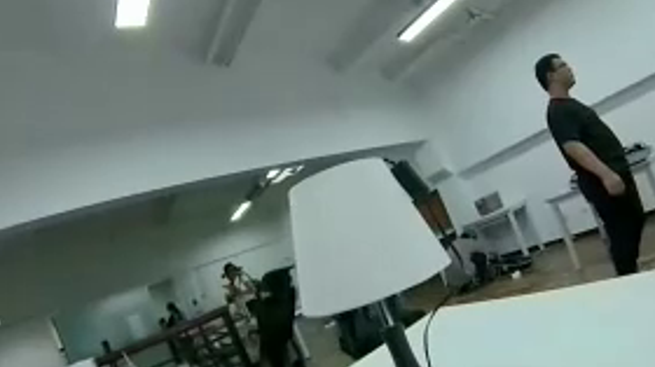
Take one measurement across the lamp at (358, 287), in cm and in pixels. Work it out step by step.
Actual size: about 15.2 cm
Edges: (301, 294), (422, 281)
Size in the image = sqrt((422 - 301)^2 + (294 - 281)^2) = 122 px
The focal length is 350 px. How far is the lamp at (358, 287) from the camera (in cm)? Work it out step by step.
Depth = focal length * actual size / size in the image = 350 * 15.2 / 122 = 43.6 cm
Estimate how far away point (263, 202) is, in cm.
525.9
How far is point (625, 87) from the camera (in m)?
3.321
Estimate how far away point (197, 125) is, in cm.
318.2
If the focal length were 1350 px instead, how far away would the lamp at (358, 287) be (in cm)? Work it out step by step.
Depth = focal length * actual size / size in the image = 1350 * 15.2 / 122 = 168.2 cm
